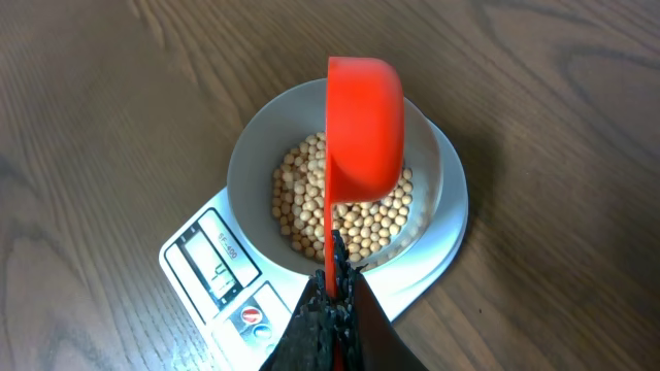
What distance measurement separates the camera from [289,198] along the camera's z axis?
22.1cm

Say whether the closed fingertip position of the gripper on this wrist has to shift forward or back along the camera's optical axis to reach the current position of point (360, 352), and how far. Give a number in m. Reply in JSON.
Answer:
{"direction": "back", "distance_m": 0.035}

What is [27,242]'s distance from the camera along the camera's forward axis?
0.989 ft

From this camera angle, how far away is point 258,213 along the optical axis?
20.5 cm

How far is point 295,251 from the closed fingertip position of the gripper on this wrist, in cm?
11.8

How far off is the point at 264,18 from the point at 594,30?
0.301 metres

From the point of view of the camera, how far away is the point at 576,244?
226 mm

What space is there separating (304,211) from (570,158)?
0.202 metres

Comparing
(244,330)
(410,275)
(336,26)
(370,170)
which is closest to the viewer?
(370,170)

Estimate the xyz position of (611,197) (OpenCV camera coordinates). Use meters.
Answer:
(0.200, 0.010, 0.233)

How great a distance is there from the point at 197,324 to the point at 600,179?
0.306 metres

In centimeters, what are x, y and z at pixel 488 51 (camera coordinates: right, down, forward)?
(14.0, -11.5, 28.9)

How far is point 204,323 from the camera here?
235 mm

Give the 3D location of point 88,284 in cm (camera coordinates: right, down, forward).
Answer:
(-19.9, 8.5, 27.7)

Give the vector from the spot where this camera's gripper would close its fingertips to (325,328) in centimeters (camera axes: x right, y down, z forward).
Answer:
(0.0, -0.4, -2.4)

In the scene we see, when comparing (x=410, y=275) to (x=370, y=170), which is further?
(x=410, y=275)

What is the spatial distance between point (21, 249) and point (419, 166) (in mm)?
354

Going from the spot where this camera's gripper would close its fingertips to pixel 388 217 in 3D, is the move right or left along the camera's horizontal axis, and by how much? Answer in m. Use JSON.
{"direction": "right", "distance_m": 0.038}

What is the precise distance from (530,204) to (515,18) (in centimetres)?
17.3

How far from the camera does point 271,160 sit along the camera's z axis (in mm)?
227

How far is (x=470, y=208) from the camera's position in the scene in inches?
9.69

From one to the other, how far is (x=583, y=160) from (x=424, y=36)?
166mm

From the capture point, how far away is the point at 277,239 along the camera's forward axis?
0.680 ft

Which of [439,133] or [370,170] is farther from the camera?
[439,133]

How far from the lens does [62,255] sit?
0.291 meters

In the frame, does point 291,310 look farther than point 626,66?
No

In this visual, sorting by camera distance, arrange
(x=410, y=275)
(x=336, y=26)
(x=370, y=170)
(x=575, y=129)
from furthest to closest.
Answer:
(x=336, y=26), (x=575, y=129), (x=410, y=275), (x=370, y=170)
